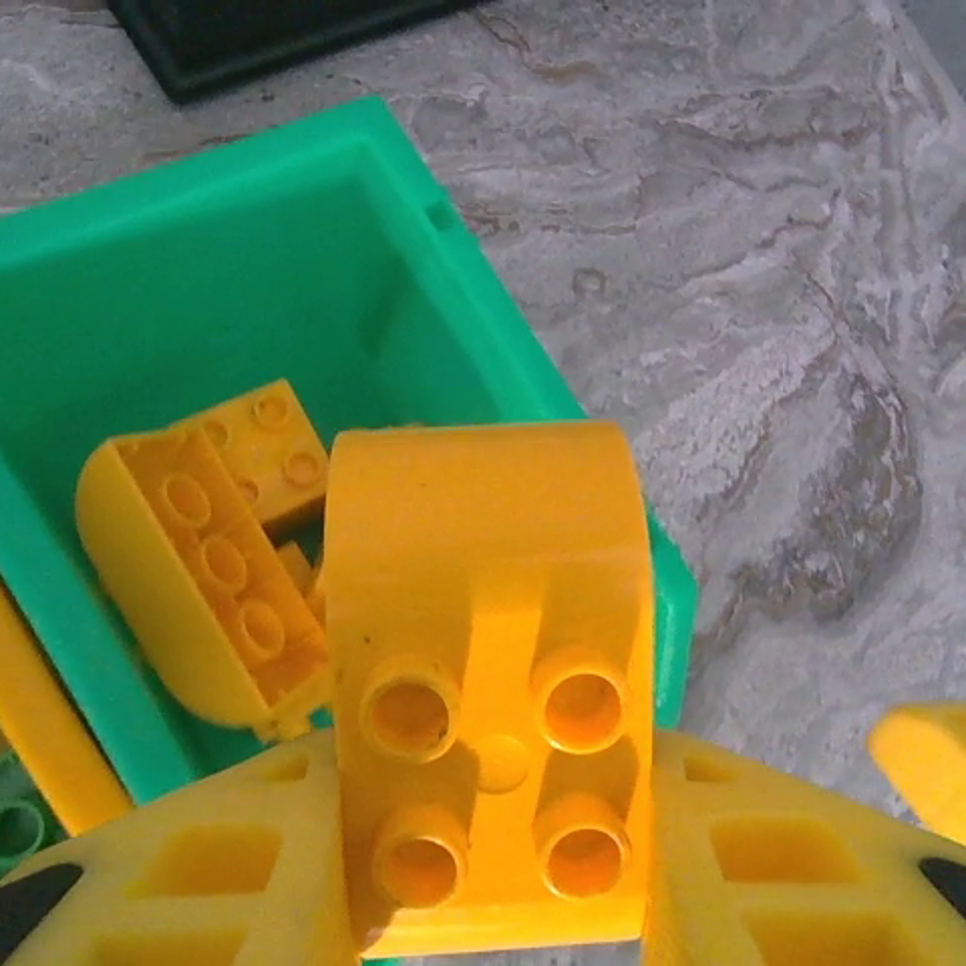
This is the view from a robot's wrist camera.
toward the yellow-orange studded plastic brick at column 486, row 552, the camera-relative depth direction for the green open-top plastic bin at column 302, row 252: closer
The horizontal direction the yellow-orange studded plastic brick at column 486, row 552 must move in the image to reach the yellow lego at column 266, row 443 is left.
For the green open-top plastic bin at column 302, row 252 to get to the yellow-orange studded plastic brick at column 486, row 552, it must be dragged across the image to the right.
In this shot, the vertical image direction of the yellow lego at column 266, row 443 with respect to the green open-top plastic bin at column 302, row 252 is down.
toward the yellow lego at column 266, row 443, the camera-relative depth direction for the yellow-orange studded plastic brick at column 486, row 552: farther
In image terms, the vertical direction the green open-top plastic bin at column 302, row 252 must move to reach the yellow-orange studded plastic brick at column 486, row 552 is down.
